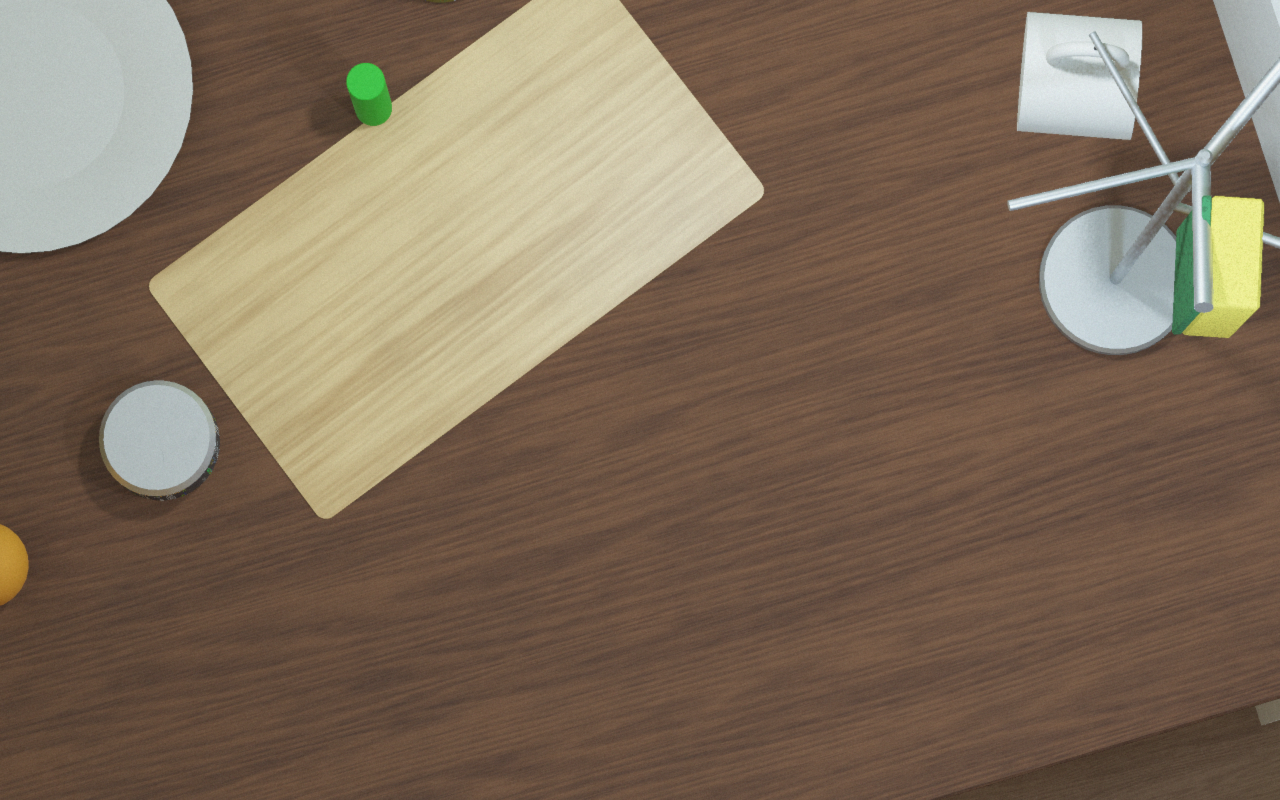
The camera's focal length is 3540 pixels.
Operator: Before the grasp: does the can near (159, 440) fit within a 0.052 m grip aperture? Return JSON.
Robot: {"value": false}
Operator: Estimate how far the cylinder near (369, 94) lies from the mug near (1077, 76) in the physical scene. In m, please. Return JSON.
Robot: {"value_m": 0.53}
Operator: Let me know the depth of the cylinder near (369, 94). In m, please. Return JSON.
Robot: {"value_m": 2.56}
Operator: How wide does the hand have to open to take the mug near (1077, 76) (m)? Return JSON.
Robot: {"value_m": 0.08}
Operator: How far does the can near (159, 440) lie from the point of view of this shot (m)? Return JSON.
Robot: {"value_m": 2.57}
